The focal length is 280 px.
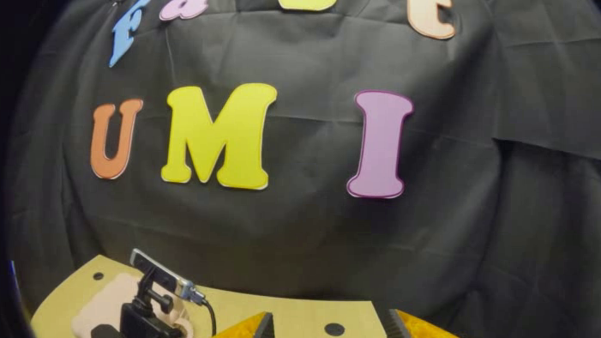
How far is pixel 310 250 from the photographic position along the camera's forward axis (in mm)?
814

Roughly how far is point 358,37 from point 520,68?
583 mm

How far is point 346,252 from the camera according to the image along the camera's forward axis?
31.92 inches

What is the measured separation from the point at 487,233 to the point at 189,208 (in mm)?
1019

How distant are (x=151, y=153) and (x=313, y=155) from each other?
20.91 inches

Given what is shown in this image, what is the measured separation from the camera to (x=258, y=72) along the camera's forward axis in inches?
30.93

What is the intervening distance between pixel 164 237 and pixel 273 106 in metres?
0.593

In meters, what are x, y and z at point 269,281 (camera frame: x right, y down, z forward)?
(-0.104, 0.402, 0.829)

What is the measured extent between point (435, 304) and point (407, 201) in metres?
0.464

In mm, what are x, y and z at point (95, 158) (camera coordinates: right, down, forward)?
(-765, -96, 848)

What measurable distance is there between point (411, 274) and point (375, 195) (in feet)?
1.108

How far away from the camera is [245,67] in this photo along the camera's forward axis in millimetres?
789

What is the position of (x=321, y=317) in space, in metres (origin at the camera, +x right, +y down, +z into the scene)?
(0.058, 0.487, 0.713)

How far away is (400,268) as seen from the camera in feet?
2.657

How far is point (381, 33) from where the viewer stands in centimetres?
77.1

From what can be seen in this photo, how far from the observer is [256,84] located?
2.573 ft

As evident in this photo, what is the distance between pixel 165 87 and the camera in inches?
32.74

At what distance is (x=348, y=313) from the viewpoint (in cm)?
73.9
